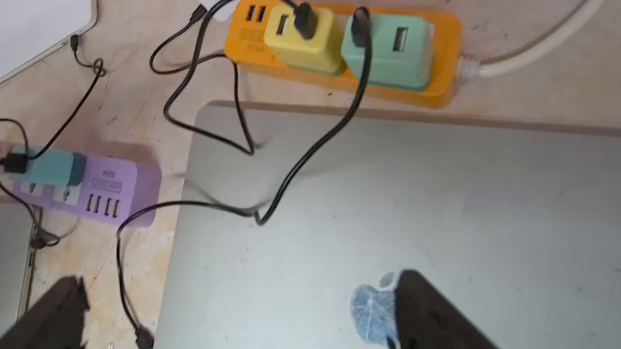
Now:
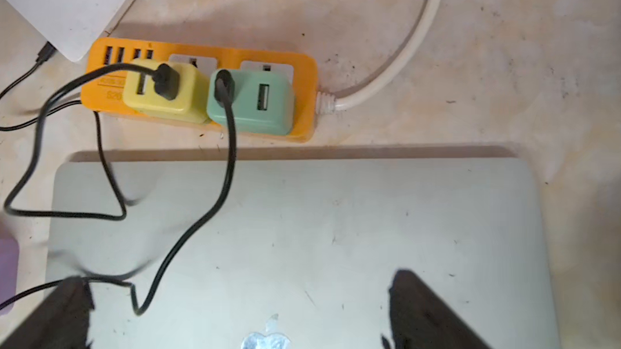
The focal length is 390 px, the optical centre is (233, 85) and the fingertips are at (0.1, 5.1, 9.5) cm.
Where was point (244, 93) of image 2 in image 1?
[380, 34]
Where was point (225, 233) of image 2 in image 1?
[345, 183]
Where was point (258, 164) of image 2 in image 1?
[386, 123]
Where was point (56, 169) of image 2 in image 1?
[197, 111]
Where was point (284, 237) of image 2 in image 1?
[410, 197]
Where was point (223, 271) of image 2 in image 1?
[340, 220]
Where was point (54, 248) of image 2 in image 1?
[190, 178]
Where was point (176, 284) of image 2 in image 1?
[292, 222]
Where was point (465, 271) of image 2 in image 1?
out of view
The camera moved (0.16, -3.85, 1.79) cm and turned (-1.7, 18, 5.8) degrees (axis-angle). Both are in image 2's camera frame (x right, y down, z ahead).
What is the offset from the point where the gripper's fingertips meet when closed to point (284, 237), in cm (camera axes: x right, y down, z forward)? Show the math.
Match in image 1: (410, 197)
Lens distortion: small
With the camera's turn undone = (410, 197) rotated by (1.7, -18, -5.8) degrees = (285, 165)
Shift in y = 165 - 237 = -72 px
Pixels from centre = 165 - 85 = 80 px
Depth = (focal length × move down - pixels from centre × move ahead) / shift = (390 × (-3.85) - 80 × 1.79) / (-72) = (-1501.5 - 143.2) / (-72) = -1644.7 / (-72) = 22.8 cm
Right of the camera ≈ 3.0 cm
Down from the camera ≈ 8.3 cm
Offset = (right, down, depth) - fingertips = (3.0, 8.3, 22.8) - (0.1, 5.1, 9.5) = (2.9, 3.2, 13.3) cm
If I closed now, would that point be between the fingertips? no
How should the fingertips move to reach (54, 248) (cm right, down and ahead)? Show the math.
Match in image 1: (190, 178)
Lens distortion: small
With the camera's turn undone = (190, 178) rotated by (1.7, -18, -5.8) degrees = (68, 184)
Shift in y = 184 - 248 = -64 px
Pixels from centre = 184 - 85 = 99 px
Depth = (focal length × move down - pixels from centre × move ahead) / shift = (390 × (-3.85) - 99 × 1.79) / (-64) = (-1501.5 - 177.21) / (-64) = -1678.71 / (-64) = 26.2 cm
Right of the camera ≈ -12.1 cm
Down from the camera ≈ 10.2 cm
Offset = (right, down, depth) - fingertips = (-12.1, 10.2, 26.2) - (0.1, 5.1, 9.5) = (-12.2, 5.1, 16.7) cm
If I closed now, would that point be between the fingertips? no
